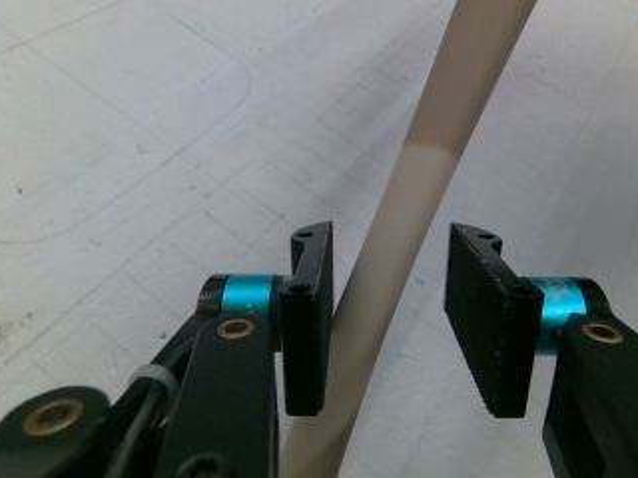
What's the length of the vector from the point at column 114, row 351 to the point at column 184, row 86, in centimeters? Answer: 13.4 cm
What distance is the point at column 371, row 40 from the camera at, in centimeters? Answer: 26.5 cm
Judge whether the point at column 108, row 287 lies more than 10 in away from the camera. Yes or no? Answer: no
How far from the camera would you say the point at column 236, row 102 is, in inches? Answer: 8.7 in
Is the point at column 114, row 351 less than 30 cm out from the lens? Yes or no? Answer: yes
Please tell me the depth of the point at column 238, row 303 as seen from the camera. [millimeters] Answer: 78 mm
